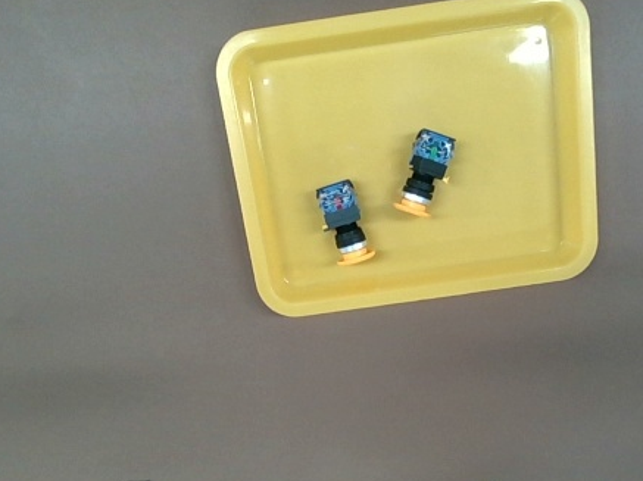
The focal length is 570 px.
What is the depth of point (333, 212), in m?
0.532
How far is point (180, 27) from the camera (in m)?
0.517
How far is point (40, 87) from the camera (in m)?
0.529
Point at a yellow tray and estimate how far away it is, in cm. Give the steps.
Position in the image: (328, 99)
Opposite edges: (236, 178), (591, 128)
Size in pixels = √((591 − 236)² + (178 − 128)²) = 359 px
Real size ≈ 33.1 cm
Distance = focal length × real size / size in pixels = 570 × 33.1 / 359 = 52.6 cm
